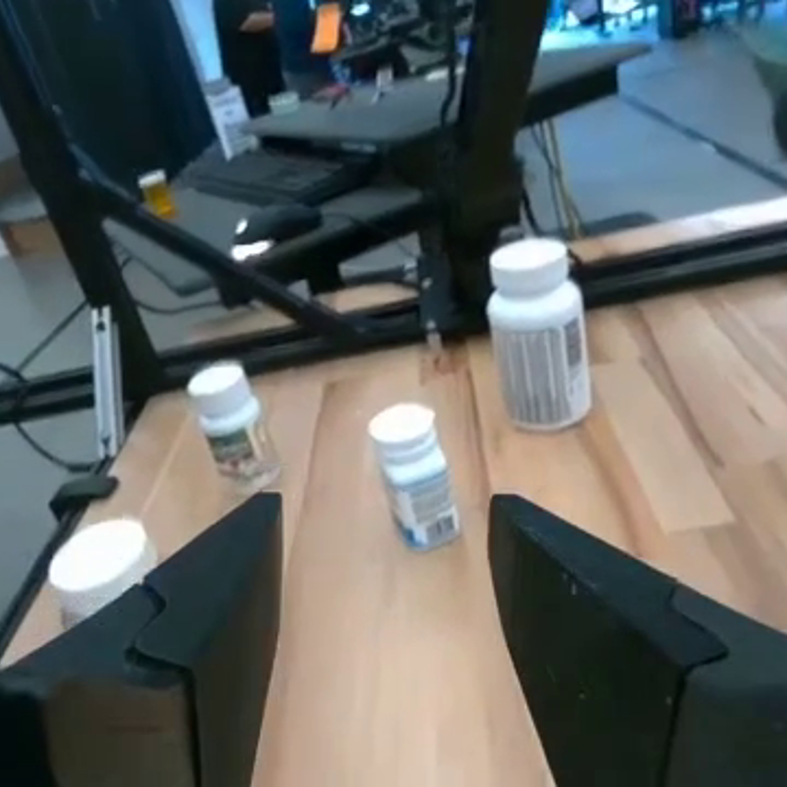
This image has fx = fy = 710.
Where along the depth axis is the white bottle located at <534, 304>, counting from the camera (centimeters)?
47.7 centimeters
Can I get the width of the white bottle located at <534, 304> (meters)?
0.062 meters
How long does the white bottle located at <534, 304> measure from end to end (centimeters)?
13.9 centimeters
